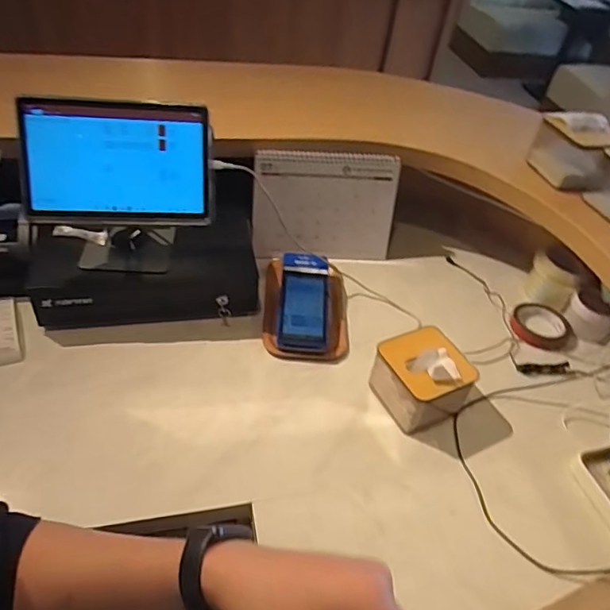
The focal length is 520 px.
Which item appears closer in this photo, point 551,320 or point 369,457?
point 369,457

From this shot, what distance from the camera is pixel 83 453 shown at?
67.7 centimetres

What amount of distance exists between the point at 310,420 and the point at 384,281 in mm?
341

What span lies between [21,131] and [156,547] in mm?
584

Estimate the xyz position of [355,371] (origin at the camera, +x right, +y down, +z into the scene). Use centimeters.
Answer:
(7.9, 10.4, 81.8)

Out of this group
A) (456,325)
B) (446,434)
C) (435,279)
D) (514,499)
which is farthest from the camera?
(435,279)

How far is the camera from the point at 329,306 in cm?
85.3

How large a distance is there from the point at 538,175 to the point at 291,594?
86.2 centimetres

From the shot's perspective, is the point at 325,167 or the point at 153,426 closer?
the point at 153,426

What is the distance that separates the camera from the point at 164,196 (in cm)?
72.6

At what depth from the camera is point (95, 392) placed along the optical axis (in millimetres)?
717

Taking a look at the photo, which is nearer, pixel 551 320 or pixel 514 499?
pixel 514 499

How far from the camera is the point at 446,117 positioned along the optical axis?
122.6 cm

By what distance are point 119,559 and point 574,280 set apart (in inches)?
33.42

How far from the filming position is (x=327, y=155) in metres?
0.907

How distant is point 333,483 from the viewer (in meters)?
0.680

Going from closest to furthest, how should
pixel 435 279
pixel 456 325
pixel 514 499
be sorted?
pixel 514 499
pixel 456 325
pixel 435 279

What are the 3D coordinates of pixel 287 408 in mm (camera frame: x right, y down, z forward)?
(-26, 150, 760)

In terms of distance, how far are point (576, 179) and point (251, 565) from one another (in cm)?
84.1

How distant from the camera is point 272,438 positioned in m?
0.720

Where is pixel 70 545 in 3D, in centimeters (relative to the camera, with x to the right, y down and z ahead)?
(-16.5, 16.9, 36.9)

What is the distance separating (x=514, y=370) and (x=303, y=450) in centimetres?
38.4

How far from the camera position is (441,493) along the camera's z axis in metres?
0.689
